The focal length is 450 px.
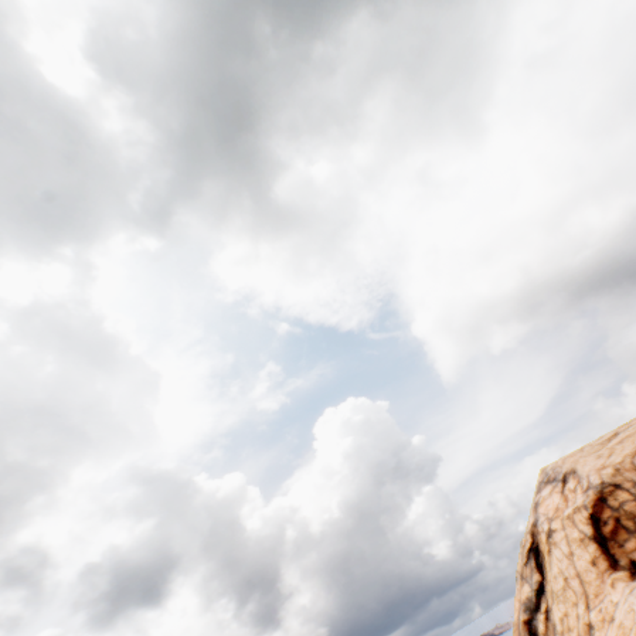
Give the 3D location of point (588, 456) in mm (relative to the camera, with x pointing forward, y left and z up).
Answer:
(14121, -9321, -4806)

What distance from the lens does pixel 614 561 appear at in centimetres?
1110

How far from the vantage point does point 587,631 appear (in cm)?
1094

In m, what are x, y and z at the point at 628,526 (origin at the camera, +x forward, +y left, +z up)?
(11.17, -8.68, -5.83)

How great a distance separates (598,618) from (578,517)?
2.69 m

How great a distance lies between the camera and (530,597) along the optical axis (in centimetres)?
1427

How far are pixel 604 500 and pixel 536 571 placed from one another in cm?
443

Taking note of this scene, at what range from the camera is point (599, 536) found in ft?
38.3

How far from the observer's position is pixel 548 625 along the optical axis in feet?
43.3

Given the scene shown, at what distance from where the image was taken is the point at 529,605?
14191mm

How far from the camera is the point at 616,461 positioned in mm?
12574

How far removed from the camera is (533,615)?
13.9 m

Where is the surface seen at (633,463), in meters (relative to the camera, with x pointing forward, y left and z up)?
(11.94, -9.31, -4.32)

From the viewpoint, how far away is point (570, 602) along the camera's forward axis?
39.8 feet
